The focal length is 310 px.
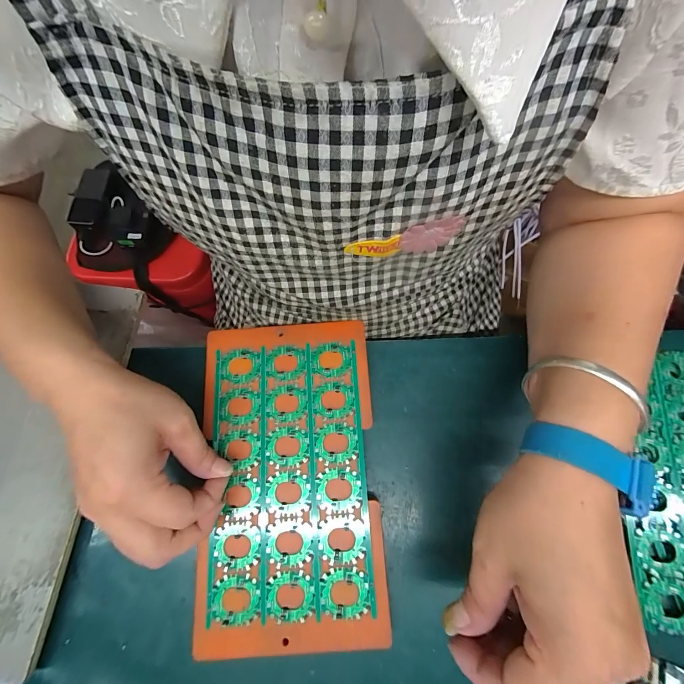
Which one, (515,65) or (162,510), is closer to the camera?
(515,65)

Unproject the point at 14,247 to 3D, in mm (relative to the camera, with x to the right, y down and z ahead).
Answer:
(-243, -70, 233)

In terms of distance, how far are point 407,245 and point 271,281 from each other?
104mm

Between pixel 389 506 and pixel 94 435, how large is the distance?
210 millimetres

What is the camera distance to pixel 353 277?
0.775ft

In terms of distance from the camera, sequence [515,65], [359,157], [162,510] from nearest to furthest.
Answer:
[515,65], [359,157], [162,510]

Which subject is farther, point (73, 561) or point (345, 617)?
point (73, 561)

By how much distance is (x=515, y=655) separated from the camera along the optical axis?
0.483 ft

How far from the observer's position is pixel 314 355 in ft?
0.890

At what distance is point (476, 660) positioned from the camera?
0.533 feet

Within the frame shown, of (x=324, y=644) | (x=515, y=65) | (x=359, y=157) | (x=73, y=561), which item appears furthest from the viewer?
(x=73, y=561)

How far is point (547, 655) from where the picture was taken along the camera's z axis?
0.133m

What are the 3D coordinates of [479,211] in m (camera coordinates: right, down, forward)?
(0.081, -0.076, 0.184)

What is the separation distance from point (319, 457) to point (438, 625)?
5.87 inches

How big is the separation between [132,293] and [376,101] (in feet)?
0.928

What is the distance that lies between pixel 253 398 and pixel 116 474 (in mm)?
106

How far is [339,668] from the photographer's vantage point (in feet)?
0.751

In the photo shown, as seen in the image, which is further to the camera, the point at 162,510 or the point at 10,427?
the point at 10,427

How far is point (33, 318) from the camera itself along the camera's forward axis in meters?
0.202

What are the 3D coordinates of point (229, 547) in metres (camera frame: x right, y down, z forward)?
(-0.084, 0.154, 0.235)

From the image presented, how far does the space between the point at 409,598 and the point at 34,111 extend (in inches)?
15.16

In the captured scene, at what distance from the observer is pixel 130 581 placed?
0.804 feet

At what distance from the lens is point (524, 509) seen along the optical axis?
0.514 feet
